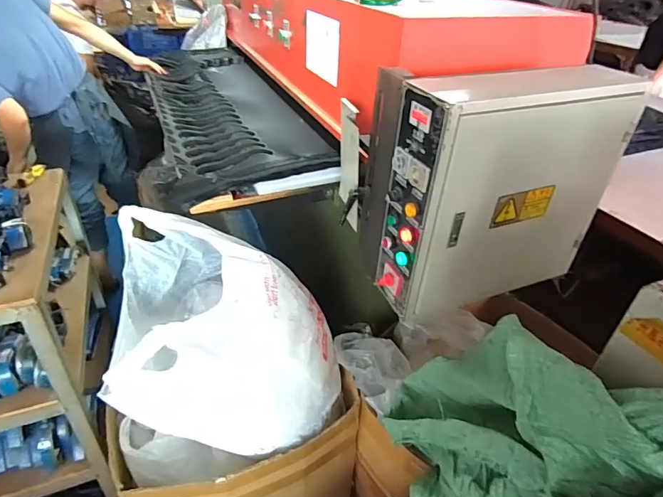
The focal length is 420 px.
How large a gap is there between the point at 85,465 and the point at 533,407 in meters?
1.094

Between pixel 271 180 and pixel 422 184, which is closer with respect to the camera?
pixel 422 184

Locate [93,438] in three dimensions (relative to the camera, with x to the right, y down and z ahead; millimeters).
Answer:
(-617, 491, 1106)

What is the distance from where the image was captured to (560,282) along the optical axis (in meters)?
2.079

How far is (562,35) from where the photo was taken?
940mm

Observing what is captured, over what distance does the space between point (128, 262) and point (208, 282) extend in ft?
0.833

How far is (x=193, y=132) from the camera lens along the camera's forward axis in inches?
52.70

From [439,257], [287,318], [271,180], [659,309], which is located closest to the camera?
[659,309]

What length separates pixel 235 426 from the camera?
3.126ft

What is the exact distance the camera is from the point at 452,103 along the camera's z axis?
0.689 metres

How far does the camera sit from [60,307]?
1.144m

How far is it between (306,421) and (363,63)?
2.850ft

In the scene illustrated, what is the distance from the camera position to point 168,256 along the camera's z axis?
116.3 centimetres

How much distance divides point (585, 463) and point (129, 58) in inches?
75.38

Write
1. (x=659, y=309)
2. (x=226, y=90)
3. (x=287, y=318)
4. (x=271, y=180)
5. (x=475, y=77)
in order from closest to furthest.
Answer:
(x=659, y=309)
(x=475, y=77)
(x=287, y=318)
(x=271, y=180)
(x=226, y=90)

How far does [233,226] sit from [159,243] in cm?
133.8

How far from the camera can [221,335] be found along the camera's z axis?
3.052 ft

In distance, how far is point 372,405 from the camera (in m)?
1.050

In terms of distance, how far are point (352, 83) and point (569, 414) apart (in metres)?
0.873

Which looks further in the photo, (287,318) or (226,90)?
(226,90)

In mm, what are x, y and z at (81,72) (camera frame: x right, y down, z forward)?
(-907, -640, 1501)

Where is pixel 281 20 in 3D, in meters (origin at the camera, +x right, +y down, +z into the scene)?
(-0.188, -0.849, 1.550)

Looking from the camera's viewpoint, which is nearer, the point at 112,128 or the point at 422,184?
the point at 422,184
